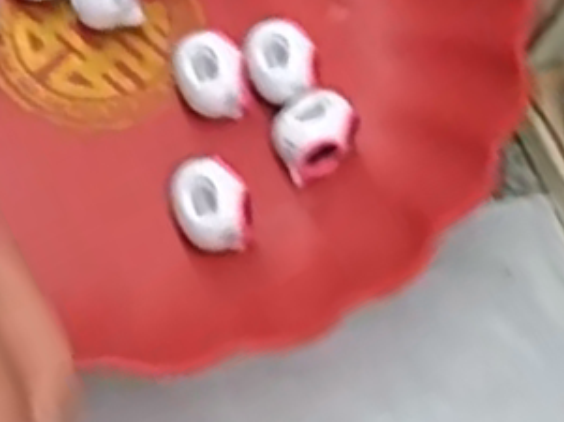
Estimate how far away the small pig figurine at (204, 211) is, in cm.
34.5
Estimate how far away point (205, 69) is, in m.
0.359
